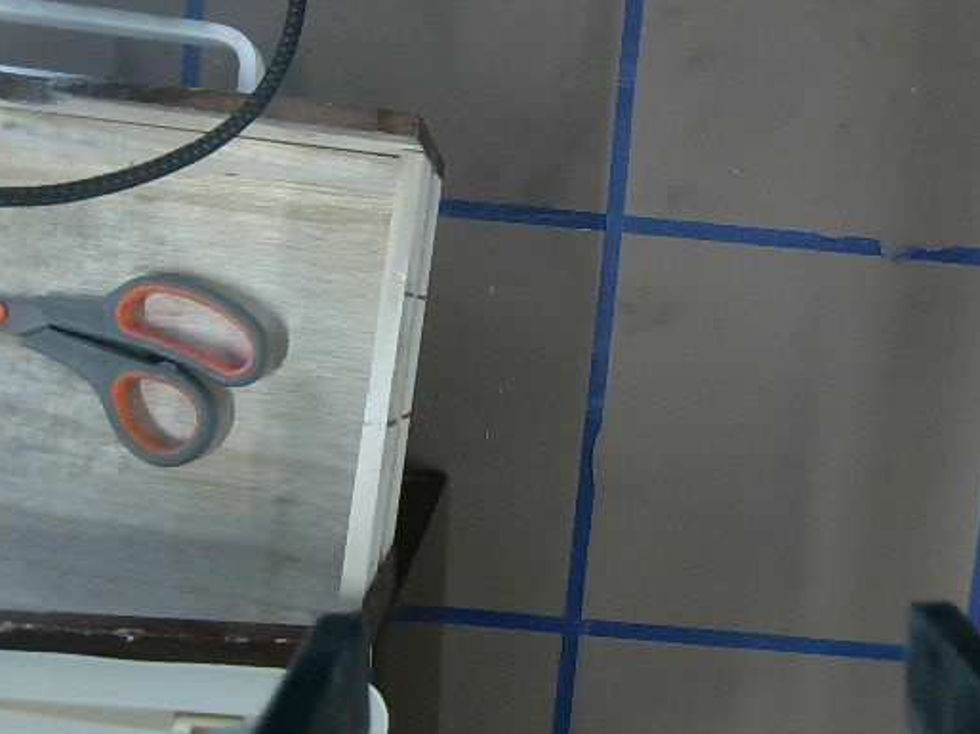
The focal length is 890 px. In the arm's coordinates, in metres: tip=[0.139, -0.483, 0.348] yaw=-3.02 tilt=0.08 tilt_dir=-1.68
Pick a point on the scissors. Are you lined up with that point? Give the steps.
Scissors: at (109, 338)
Going straight down, the gripper lands at: (580, 386)
Offset right in the picture ≈ -0.206 m
Offset up in the picture ≈ 0.042 m
Picture right, in the arm's axes = (cos(yaw), sin(yaw)) = (cos(-3.02), sin(-3.02)) = (-0.993, -0.121)
Picture up, in the arm's axes = (-sin(yaw), cos(yaw)) = (0.121, -0.993)
Move = offset right · picture right + offset up · picture up = -0.206 · (-0.993, -0.121) + 0.042 · (0.121, -0.993) = (0.210, -0.017) m
New position = tip + move = (0.139, -0.483) + (0.210, -0.017) = (0.349, -0.500) m
Length of the move = √(0.210² + (-0.017)²) = 0.211 m
Lined up (within 0.02 m)? 0.211 ≥ 0.02, so no
